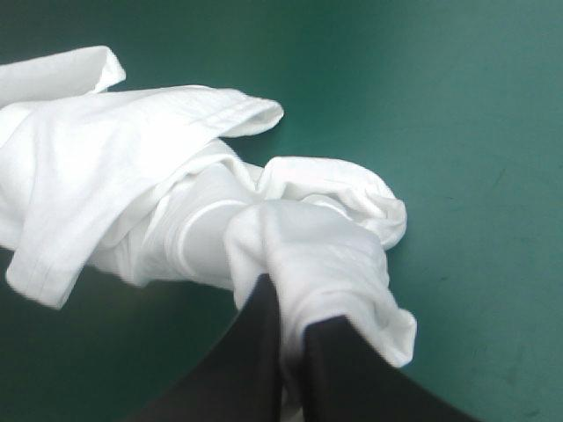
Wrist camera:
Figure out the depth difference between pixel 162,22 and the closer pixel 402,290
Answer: ~11.5 cm
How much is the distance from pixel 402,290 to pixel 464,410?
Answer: ~8.2 cm
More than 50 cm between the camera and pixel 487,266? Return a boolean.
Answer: false
